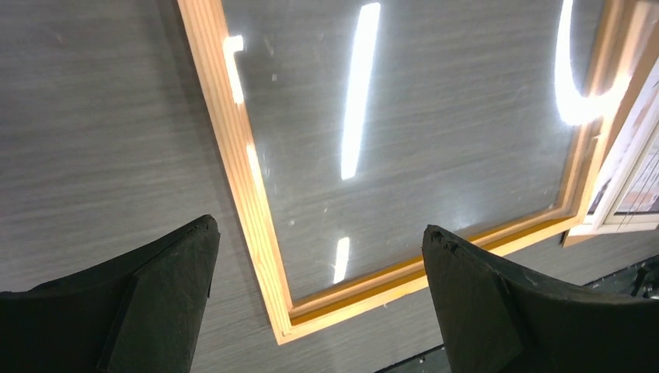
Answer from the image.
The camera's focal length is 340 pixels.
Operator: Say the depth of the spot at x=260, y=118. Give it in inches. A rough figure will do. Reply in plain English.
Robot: The spot at x=260, y=118 is at a depth of 8 inches.
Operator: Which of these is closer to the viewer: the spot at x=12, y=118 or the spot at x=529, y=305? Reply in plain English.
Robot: Measured from the camera, the closer of the spot at x=12, y=118 and the spot at x=529, y=305 is the spot at x=529, y=305.
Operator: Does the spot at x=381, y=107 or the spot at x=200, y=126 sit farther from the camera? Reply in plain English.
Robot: Between the spot at x=381, y=107 and the spot at x=200, y=126, the one lying at greater depth is the spot at x=381, y=107.
